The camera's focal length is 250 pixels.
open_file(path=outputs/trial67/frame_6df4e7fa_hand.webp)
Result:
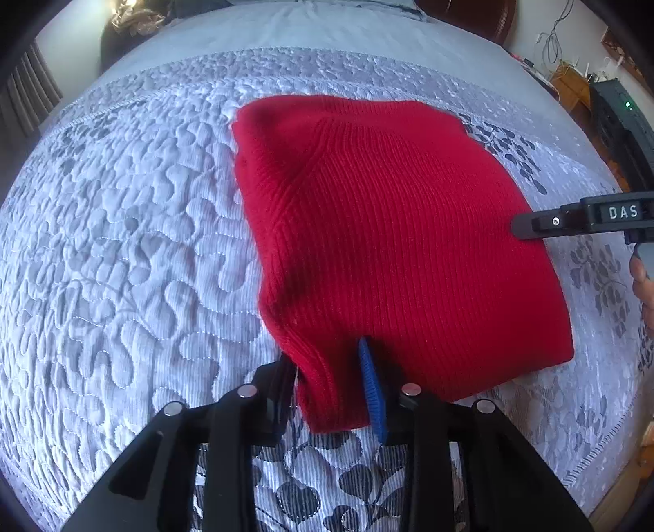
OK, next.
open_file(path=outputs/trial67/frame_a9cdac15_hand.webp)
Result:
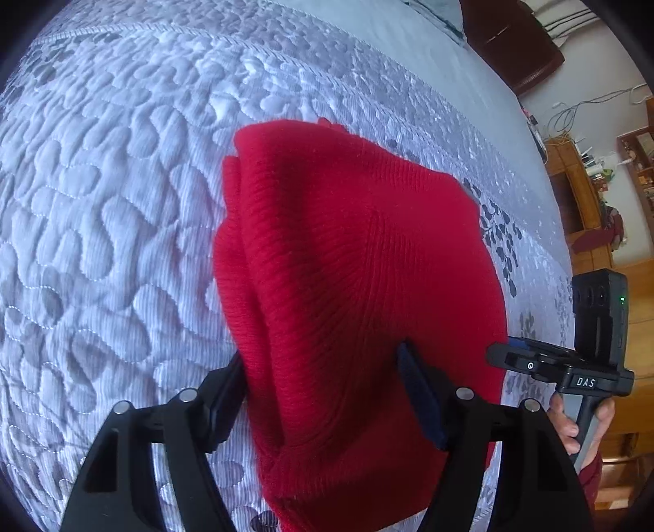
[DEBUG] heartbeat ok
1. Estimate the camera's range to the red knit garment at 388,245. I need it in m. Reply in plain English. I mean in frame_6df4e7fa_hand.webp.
I'd estimate 0.130 m.
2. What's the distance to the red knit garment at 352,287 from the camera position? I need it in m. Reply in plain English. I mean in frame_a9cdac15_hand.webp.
Approximately 0.121 m.
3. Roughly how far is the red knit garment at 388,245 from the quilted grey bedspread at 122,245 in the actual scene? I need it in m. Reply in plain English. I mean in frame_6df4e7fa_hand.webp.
The distance is about 0.181 m.
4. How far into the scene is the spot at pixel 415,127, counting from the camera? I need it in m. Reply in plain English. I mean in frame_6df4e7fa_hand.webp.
Roughly 0.188 m from the viewpoint.
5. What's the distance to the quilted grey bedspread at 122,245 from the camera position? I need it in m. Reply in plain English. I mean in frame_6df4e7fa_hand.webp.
Approximately 0.136 m.
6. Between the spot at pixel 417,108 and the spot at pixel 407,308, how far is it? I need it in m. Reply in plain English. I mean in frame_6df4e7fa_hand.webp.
Close to 0.221 m.
